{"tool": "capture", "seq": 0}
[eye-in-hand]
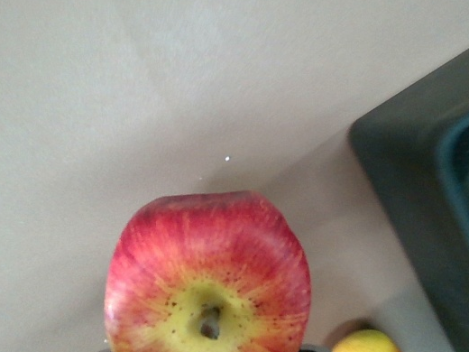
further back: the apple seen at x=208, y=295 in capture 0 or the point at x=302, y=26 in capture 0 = the point at x=302, y=26 in capture 0
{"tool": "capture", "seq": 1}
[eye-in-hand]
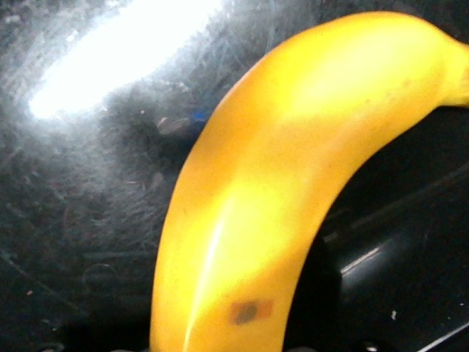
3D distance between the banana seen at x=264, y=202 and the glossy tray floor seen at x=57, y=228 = 8.0 cm
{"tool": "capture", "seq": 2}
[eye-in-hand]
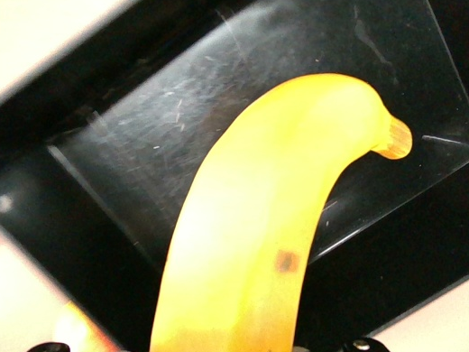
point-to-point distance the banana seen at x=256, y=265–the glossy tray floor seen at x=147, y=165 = 20.9 cm
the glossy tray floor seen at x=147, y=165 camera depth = 28.0 cm
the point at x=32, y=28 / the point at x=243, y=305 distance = 25.9 cm
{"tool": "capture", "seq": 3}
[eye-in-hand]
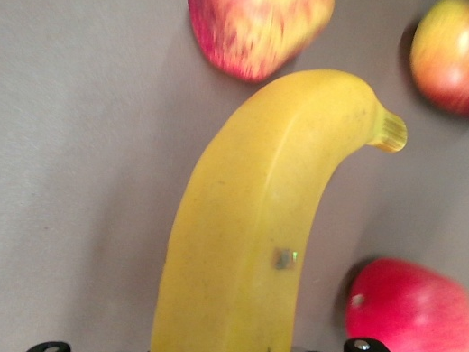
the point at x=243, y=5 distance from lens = 15.6 cm
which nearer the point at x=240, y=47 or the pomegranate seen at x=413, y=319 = the point at x=240, y=47
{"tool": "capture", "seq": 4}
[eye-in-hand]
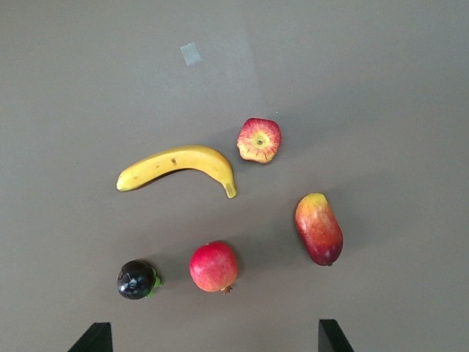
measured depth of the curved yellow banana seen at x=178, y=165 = 55.0 cm
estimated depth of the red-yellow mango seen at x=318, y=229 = 53.6 cm
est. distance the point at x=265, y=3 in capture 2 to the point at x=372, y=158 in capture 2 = 14.9 cm
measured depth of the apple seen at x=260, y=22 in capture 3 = 15.8 cm
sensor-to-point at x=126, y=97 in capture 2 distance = 26.7 cm
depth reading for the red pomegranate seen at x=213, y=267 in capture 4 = 53.0 cm
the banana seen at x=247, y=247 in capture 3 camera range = 7.9 cm
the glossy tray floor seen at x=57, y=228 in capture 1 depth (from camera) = 12.3 cm
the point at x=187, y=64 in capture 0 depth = 20.1 cm
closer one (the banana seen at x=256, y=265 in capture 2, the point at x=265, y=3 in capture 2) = the banana seen at x=256, y=265 in capture 2
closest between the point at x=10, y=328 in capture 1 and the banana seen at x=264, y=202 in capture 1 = the banana seen at x=264, y=202 in capture 1
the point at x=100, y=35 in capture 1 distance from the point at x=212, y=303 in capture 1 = 8.7 cm
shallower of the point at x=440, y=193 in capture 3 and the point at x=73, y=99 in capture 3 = the point at x=73, y=99 in capture 3
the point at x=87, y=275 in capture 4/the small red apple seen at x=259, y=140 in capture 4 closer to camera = the small red apple seen at x=259, y=140 in capture 4
